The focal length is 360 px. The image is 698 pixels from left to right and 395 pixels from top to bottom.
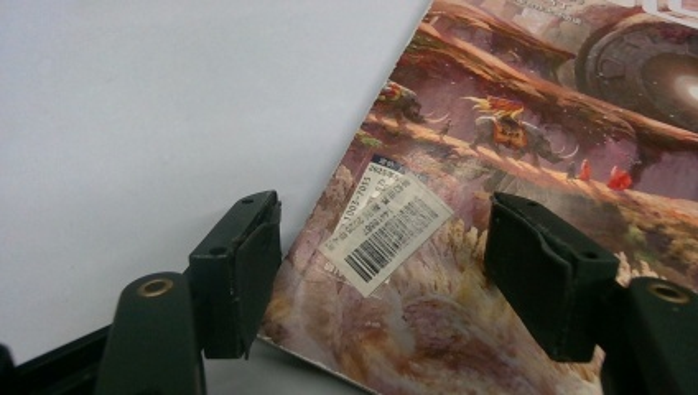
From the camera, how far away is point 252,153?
12.6cm

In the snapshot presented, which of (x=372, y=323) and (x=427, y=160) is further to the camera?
(x=427, y=160)

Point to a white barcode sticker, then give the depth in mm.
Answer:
(387,231), 109 mm

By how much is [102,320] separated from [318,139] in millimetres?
86

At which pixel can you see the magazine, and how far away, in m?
[529, 165], 0.125 m

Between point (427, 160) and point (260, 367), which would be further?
point (427, 160)

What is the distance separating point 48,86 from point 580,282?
0.582ft

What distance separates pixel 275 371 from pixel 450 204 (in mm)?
71

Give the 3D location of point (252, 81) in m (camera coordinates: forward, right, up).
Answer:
(0.142, -0.038, 0.046)

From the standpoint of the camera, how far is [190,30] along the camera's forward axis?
15.3cm

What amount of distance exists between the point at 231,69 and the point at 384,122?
0.067 metres

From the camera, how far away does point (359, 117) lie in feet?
0.454

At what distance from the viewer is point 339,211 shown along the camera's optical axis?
111 mm

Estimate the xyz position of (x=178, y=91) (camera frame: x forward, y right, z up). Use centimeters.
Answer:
(13.6, -6.5, 4.1)

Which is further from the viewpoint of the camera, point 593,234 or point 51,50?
point 51,50

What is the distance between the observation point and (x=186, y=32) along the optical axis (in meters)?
0.153

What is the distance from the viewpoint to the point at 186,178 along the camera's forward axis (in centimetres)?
11.9

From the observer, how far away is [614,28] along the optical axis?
6.67 inches

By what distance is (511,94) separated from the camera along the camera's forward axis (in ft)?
0.464
